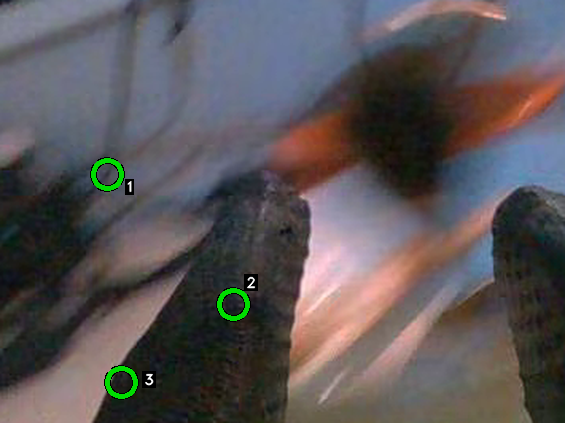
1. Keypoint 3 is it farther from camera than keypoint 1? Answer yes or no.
no
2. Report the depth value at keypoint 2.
I'd estimate 7.1 centimeters.
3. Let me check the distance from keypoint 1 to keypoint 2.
It comes to 57.0 centimeters.
